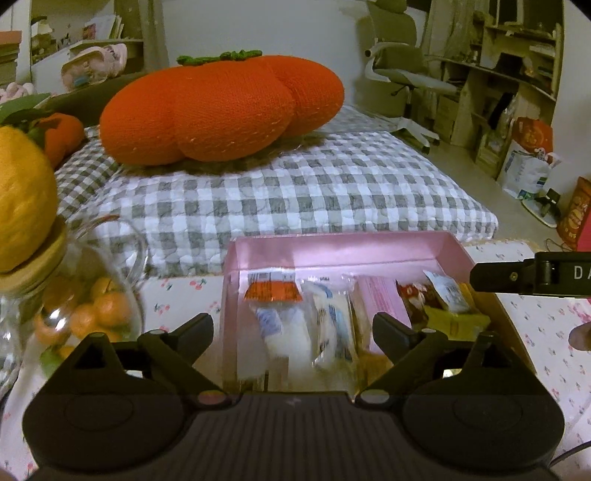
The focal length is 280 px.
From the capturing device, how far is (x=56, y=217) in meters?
0.147

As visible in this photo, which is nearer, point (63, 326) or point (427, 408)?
point (427, 408)

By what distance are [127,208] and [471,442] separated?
32.3cm

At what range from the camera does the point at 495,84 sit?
138.5 cm

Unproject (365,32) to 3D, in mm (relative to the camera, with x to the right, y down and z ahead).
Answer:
(520, -1543, 1580)

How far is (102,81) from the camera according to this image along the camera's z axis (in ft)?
1.565

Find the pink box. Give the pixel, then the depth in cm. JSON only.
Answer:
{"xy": [332, 250], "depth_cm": 28.9}

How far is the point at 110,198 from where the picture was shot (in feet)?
0.895

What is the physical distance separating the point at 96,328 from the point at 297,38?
6.817 ft

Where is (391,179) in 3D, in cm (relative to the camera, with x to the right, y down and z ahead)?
(12.4, -7.9, 33.5)

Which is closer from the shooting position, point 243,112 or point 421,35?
point 243,112

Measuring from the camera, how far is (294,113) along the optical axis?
11.58 inches

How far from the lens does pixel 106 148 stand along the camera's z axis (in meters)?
0.261

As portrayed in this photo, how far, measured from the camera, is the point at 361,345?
0.191m

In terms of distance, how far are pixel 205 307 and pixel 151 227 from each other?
0.099 meters

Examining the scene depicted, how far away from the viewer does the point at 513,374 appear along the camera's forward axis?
5.3 centimetres

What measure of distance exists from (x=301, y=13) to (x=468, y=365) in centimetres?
216.7
